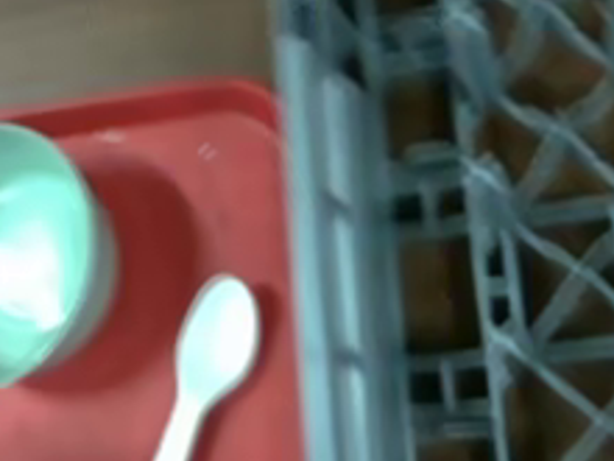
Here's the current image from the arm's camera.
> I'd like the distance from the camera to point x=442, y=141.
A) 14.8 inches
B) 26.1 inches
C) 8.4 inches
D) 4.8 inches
A)
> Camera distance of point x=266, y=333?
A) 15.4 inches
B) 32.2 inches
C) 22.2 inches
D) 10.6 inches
A)
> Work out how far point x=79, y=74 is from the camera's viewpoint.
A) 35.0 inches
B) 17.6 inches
B)
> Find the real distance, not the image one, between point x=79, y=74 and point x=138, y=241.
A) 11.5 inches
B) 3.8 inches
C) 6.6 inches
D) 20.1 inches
B)
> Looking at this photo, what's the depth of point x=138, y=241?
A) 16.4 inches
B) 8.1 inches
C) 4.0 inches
A)
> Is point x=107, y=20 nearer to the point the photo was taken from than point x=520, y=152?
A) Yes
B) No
B)
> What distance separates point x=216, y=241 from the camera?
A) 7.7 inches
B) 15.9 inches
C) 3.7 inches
B)
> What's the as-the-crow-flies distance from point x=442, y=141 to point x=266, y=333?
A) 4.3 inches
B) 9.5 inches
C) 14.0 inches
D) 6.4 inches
A)
